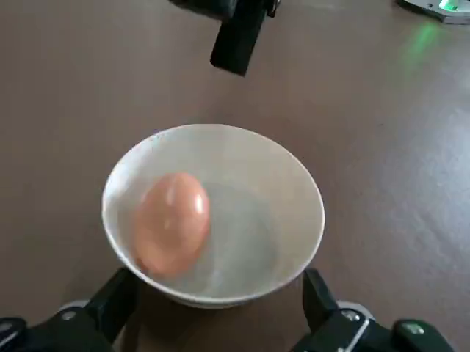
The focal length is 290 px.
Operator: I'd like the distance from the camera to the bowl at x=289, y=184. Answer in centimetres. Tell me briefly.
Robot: 18.4 centimeters from the camera.
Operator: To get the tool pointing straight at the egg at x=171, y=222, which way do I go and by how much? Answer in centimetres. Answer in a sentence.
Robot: The move is 2.5 centimeters left and 3.0 centimeters up.
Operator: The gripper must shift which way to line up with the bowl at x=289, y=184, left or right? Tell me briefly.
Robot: Right, no doubt.
